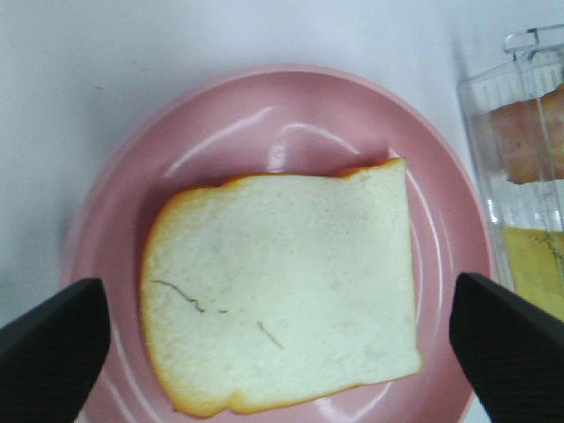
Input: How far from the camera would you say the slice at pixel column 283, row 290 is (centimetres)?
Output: 18.3
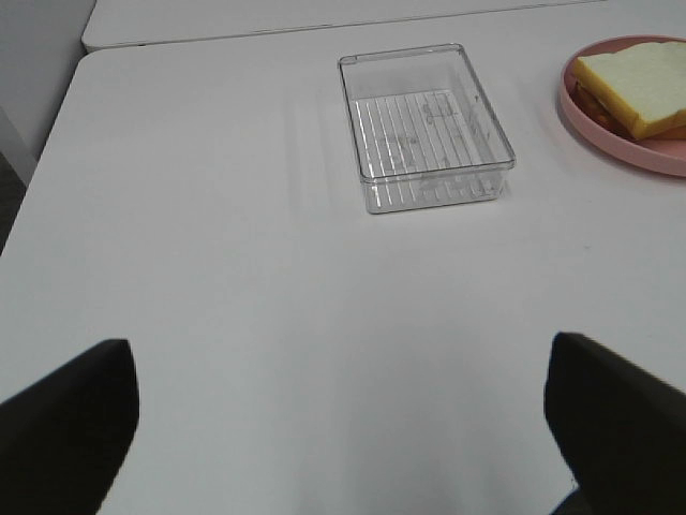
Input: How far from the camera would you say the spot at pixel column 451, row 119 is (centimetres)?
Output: 56.2
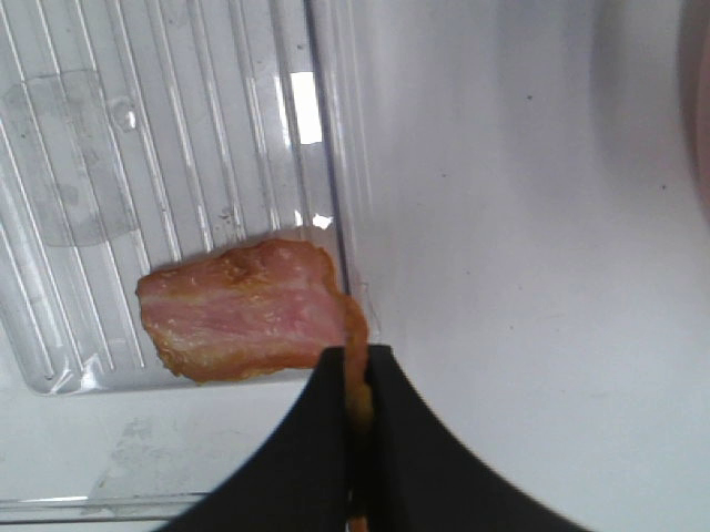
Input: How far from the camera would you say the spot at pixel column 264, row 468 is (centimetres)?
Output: 7.3
